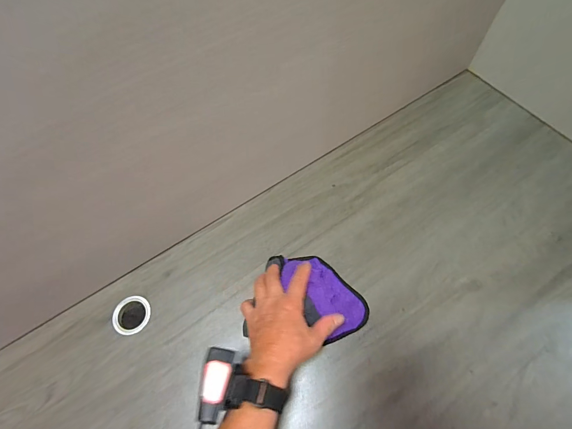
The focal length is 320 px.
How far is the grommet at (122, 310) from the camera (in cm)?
50.1
